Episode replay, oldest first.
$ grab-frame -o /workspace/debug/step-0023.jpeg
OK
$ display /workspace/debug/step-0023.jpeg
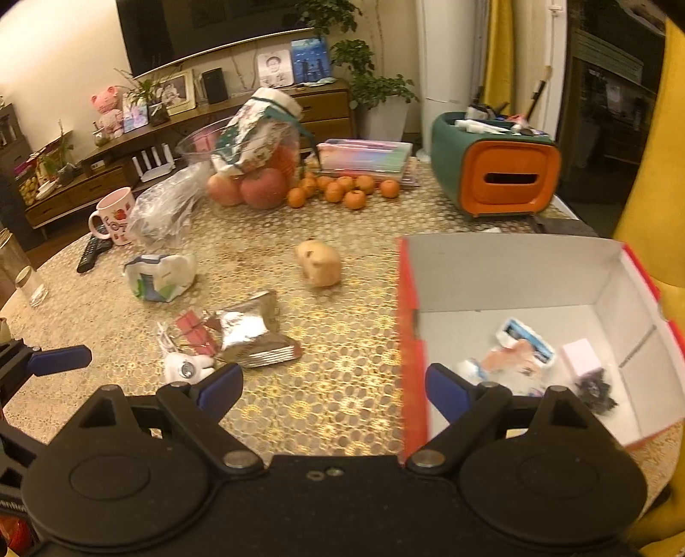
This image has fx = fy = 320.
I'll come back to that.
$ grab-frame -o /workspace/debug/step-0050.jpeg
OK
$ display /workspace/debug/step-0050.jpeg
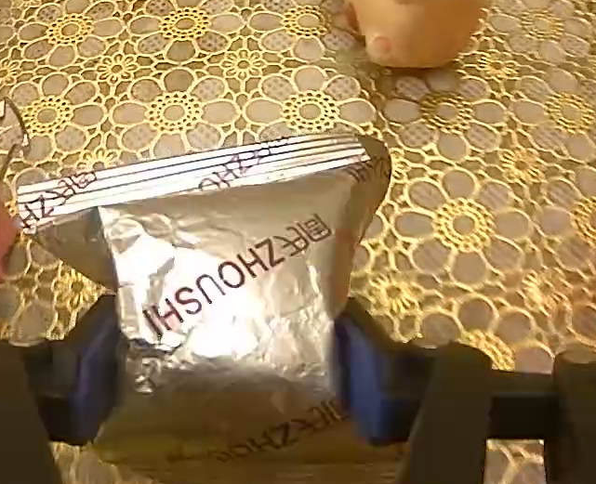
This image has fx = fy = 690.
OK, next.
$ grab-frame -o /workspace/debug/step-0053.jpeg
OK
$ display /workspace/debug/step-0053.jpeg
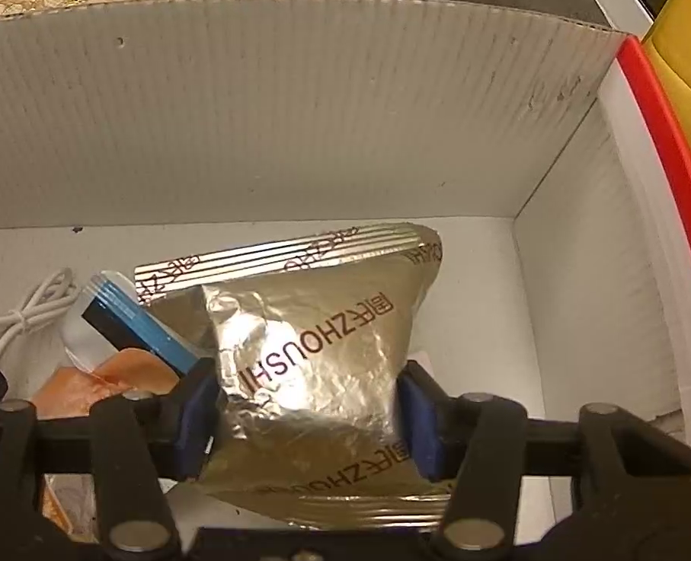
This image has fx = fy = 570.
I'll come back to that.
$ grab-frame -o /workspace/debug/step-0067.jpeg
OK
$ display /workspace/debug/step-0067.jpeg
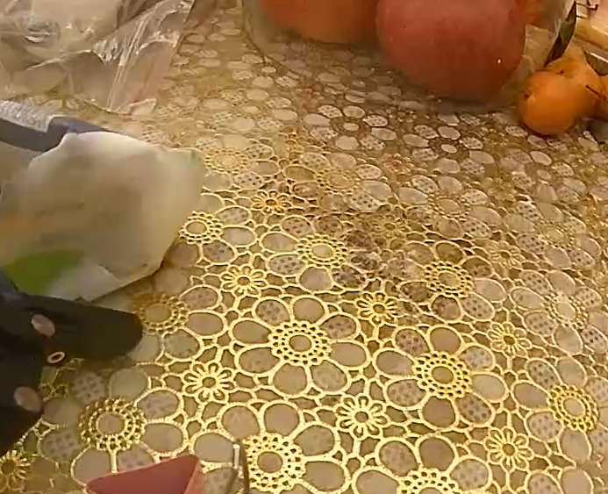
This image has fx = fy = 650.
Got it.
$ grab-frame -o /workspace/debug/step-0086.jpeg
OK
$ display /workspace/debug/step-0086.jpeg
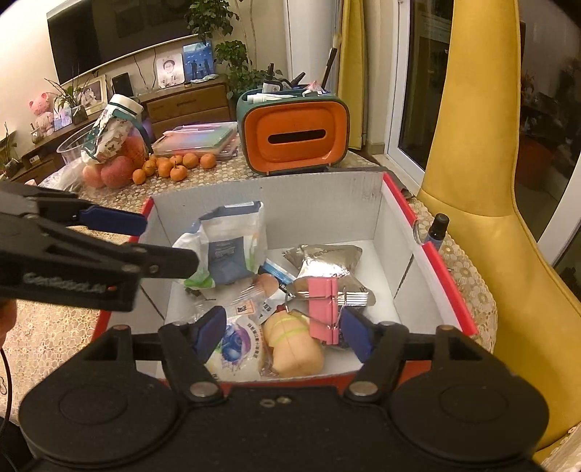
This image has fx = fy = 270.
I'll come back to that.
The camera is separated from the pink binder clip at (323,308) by 210 mm.
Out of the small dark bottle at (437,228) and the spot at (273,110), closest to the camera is the small dark bottle at (437,228).
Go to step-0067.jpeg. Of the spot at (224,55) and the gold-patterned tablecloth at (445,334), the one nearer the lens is the gold-patterned tablecloth at (445,334).
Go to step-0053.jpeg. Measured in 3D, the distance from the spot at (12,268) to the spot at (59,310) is 31 mm.
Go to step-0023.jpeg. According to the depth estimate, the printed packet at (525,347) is 290 mm from the camera.
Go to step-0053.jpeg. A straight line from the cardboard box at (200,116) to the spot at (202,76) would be 17 mm long.
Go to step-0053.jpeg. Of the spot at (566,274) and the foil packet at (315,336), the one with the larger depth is the spot at (566,274).
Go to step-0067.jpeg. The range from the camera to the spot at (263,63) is 365 mm.
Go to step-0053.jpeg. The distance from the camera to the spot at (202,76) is 148 mm.
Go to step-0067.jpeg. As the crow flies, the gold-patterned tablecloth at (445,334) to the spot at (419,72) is 166 mm.
